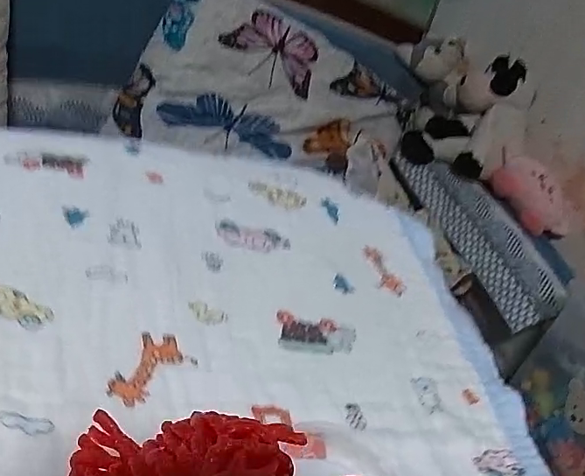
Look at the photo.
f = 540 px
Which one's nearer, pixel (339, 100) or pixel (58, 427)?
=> Weighing pixel (339, 100) against pixel (58, 427) for camera distance, the nearer is pixel (58, 427).
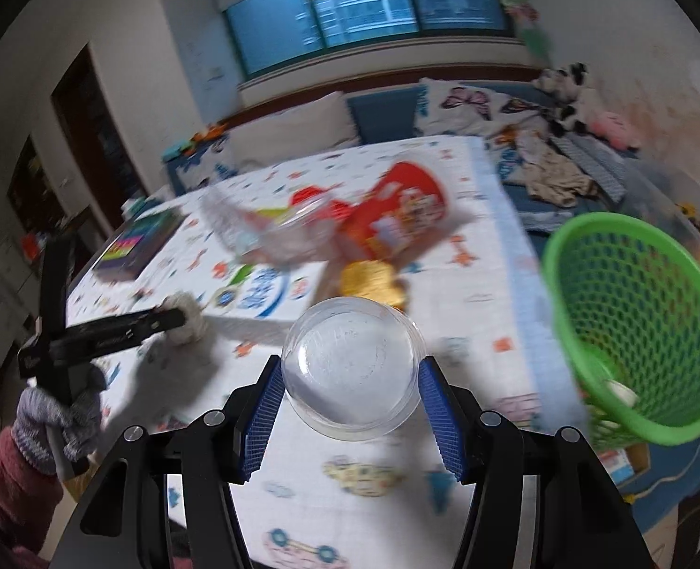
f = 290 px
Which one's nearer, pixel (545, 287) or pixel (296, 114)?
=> Weighing pixel (545, 287) against pixel (296, 114) for camera distance, the nearer is pixel (545, 287).
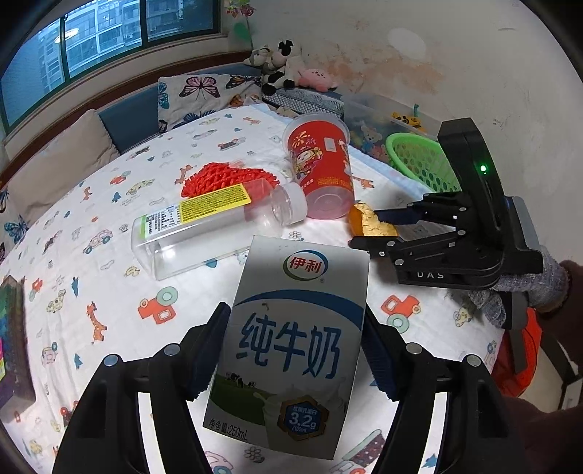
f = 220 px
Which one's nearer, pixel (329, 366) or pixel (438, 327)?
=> Weighing pixel (329, 366) against pixel (438, 327) for camera distance, the nearer is pixel (329, 366).
